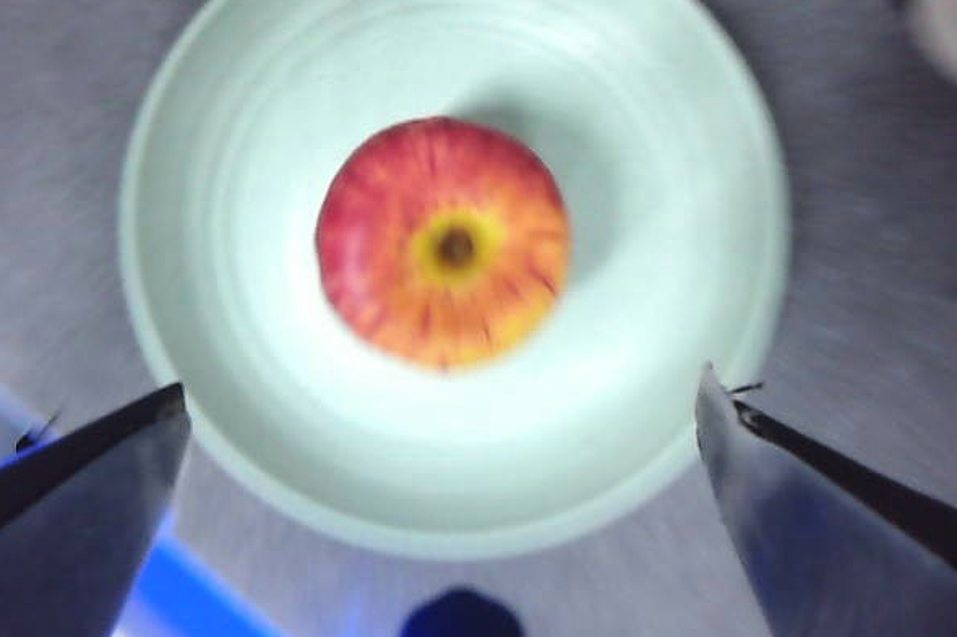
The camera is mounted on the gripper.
Give the two-axis move, ignoring depth, that centers the gripper on the green plate at (508, 15). Use a full sentence. Answer: Aligning the claw with the green plate at (508, 15) in the end effector's frame takes 1.8 cm right and 6.2 cm up.
How far away along the pointing direction is the green plate at (508, 15) from the gripper fingertips? Use a full sentence. Answer: Moving straight along its axis, the tool tip reaches the level of the green plate at (508, 15) after 12.3 cm.
how about the apple at (443, 234), up or down from the gripper axis in the gripper cam? Use a full sentence. Answer: To line up on the apple at (443, 234), the camera view shows the gripper should go up.
How much distance separates the camera from the apple at (443, 234)? Use a full sentence. Answer: In this image, the depth of the apple at (443, 234) is roughly 18.0 cm.
